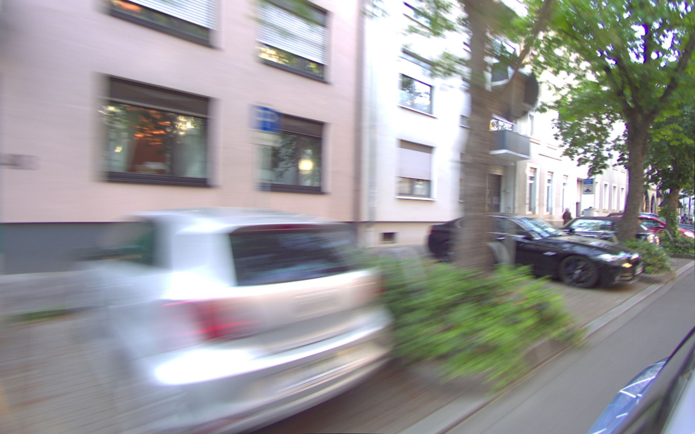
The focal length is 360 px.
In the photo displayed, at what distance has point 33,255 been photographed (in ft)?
20.1

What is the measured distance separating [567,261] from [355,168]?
19.3 ft

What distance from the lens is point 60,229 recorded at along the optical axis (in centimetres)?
633

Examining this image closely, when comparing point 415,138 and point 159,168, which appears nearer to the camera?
point 159,168

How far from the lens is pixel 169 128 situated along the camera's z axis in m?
7.56

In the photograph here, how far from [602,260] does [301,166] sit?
7092mm

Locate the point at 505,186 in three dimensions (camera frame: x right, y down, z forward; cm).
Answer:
(824, -129, 1825)

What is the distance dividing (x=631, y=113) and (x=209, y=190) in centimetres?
1083

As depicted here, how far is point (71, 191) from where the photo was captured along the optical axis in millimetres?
6425

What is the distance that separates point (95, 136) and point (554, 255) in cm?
933

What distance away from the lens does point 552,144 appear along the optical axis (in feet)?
67.5

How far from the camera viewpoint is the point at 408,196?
1233 cm

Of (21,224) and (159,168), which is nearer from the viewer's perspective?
(21,224)

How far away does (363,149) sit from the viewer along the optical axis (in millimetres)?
10979

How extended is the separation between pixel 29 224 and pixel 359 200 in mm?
7453

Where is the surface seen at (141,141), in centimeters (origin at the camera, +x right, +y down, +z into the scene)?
(-682, -233, 1216)

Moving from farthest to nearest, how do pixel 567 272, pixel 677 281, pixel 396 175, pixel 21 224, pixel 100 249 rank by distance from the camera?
pixel 396 175 > pixel 677 281 > pixel 567 272 > pixel 21 224 > pixel 100 249

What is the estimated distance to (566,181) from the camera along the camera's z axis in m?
23.0

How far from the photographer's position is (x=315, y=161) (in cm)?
1063

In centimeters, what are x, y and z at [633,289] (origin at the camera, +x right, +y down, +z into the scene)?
(578, 146, 715)

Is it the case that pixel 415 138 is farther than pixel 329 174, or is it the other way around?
pixel 415 138

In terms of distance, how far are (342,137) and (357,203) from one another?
190 centimetres

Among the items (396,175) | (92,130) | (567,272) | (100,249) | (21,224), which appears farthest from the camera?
(396,175)
